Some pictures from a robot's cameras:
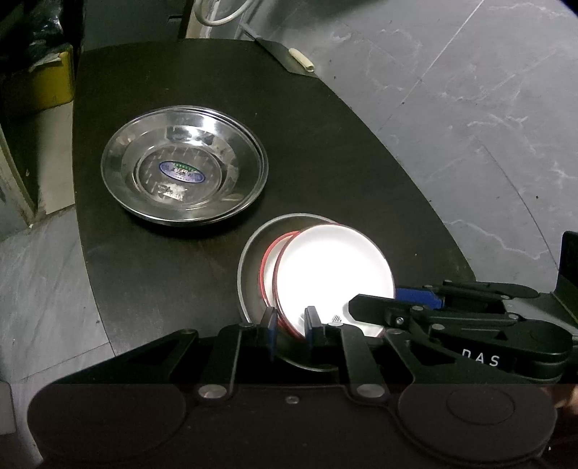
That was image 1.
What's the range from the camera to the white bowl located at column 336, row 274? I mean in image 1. 18.3 centimetres
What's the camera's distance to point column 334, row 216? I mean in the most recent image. 31.9 centimetres
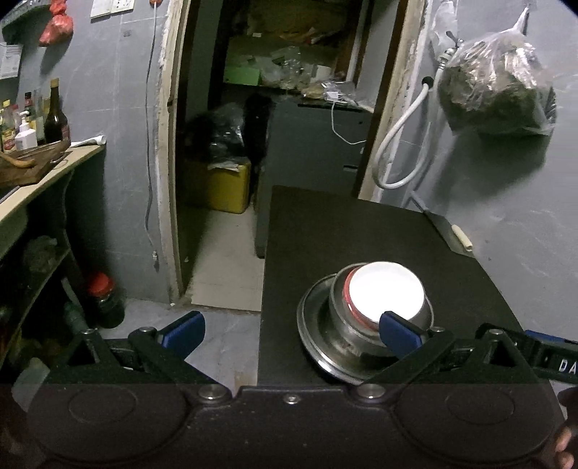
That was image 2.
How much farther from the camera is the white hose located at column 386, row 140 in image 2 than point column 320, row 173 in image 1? 33.0 centimetres
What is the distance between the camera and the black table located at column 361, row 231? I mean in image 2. 52.8 centimetres
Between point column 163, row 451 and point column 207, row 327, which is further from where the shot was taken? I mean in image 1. point column 207, row 327
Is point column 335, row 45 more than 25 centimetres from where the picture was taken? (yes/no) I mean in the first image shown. yes
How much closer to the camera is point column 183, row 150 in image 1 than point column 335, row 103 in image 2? 87.9 centimetres
